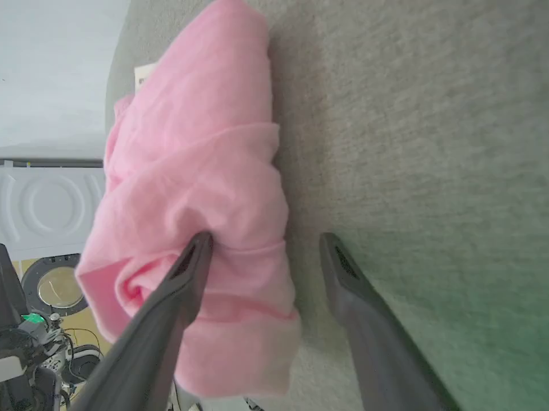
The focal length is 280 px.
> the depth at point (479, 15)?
6.4 cm
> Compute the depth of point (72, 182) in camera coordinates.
140.1 cm
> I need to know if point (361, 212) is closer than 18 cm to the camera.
Yes
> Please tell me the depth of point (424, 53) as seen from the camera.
7.4 cm
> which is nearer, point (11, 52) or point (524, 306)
Point (524, 306)
